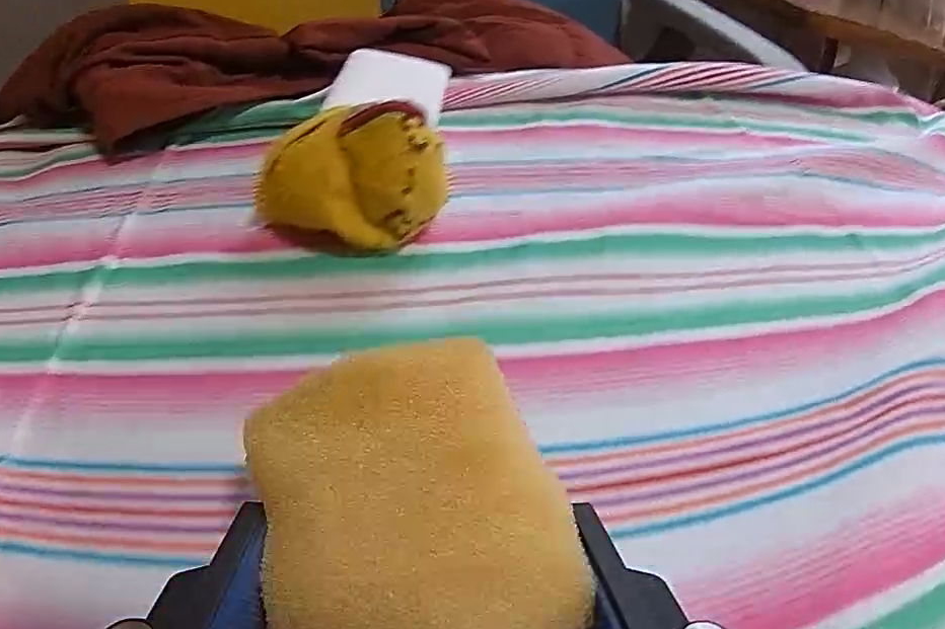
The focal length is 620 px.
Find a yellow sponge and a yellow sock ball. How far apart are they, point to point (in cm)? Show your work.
Yellow sponge: at (415, 524), depth ≈ 10.1 cm
Yellow sock ball: at (354, 189), depth ≈ 23.0 cm
Offset in the image plane ≈ 9.2 cm
Depth offset = 23.0 - 10.1 = 12.9 cm
Distance = √(offset in the image plane² + depth offset²) = √(9.2² + 12.9²) = 15.8 cm
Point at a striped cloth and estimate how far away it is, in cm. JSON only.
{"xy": [785, 291], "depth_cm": 22.6}
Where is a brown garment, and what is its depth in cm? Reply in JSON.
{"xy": [227, 53], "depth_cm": 35.0}
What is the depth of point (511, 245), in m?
0.249
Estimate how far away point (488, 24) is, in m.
0.539
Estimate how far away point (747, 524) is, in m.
0.147
